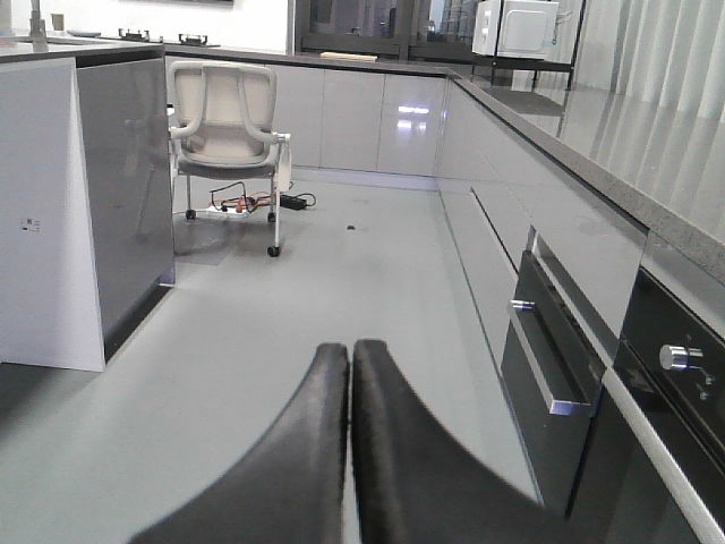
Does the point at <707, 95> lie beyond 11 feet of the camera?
No
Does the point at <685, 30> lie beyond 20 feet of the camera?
No
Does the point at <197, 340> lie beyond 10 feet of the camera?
No
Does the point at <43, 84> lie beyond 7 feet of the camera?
No
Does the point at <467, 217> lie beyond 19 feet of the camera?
No
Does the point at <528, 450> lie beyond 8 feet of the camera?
No
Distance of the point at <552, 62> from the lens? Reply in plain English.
8.2 feet, roughly.
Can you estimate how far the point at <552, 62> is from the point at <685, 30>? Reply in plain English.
It comes to 2.0 feet.
